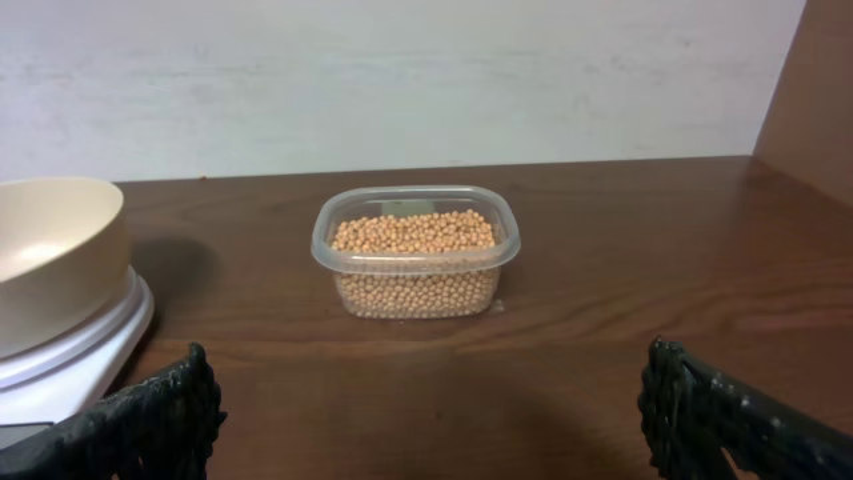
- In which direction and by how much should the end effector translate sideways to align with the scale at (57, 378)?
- The left/right gap between the gripper fingers and the scale measures 23.6 centimetres left.
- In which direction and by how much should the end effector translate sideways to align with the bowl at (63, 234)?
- The left/right gap between the gripper fingers and the bowl at (63, 234) measures 29.7 centimetres left.
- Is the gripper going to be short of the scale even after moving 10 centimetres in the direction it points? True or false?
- True.
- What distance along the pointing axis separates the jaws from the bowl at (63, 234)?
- Looking down the gripper's axis, the fingertips are behind the bowl at (63, 234) by 24.7 centimetres.
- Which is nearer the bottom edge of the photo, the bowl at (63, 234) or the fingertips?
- The fingertips are nearer the bottom of the photo than the bowl at (63, 234).
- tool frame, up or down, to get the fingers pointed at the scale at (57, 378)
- In the end effector's frame, pointing straight at the scale at (57, 378) requires the gripper to move down.
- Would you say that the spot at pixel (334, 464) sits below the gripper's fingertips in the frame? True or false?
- True.
